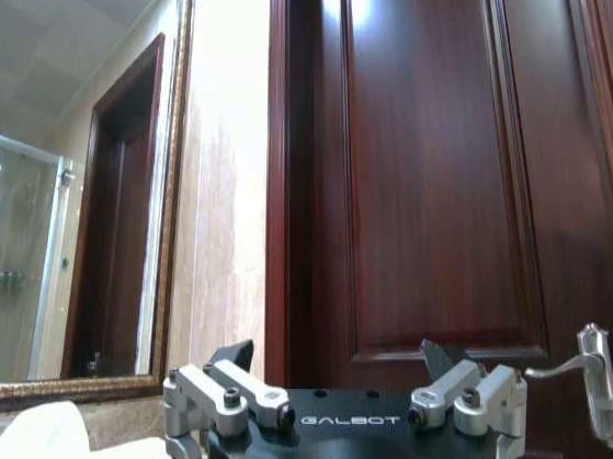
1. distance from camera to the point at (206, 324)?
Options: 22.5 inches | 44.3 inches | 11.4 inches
44.3 inches
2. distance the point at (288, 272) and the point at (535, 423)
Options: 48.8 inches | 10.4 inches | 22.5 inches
22.5 inches
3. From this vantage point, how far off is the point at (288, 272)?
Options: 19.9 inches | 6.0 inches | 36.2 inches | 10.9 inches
36.2 inches
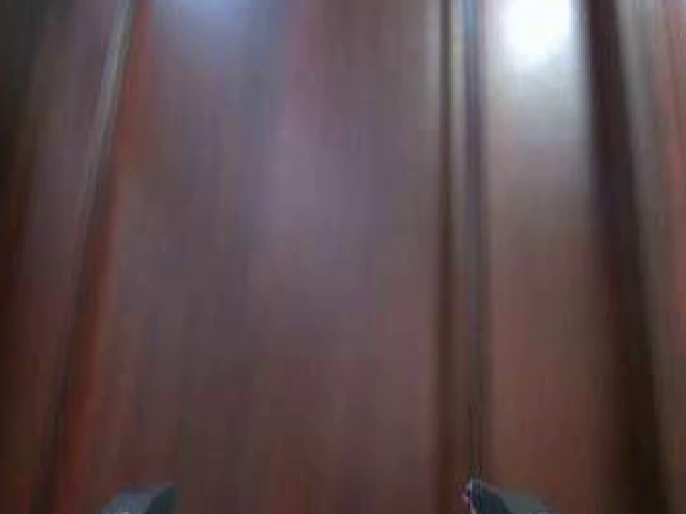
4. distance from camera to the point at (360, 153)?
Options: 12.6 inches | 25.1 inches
12.6 inches
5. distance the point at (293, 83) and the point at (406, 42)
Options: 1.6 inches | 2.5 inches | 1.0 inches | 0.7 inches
2.5 inches
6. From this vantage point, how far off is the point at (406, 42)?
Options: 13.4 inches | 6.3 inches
13.4 inches
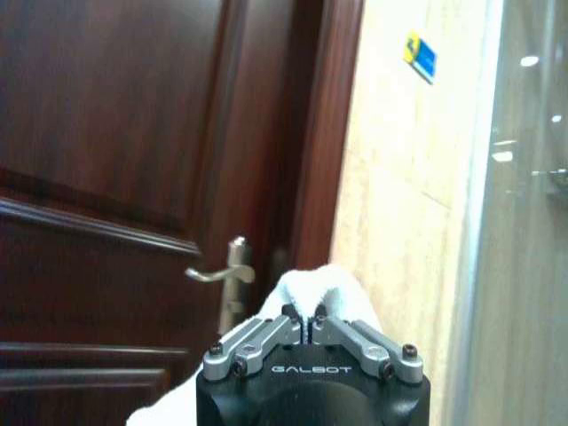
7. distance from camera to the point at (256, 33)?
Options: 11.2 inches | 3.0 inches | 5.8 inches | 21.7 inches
21.7 inches
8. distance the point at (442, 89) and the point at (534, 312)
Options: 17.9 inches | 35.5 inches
17.9 inches
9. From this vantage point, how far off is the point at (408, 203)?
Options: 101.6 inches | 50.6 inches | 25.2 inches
25.2 inches
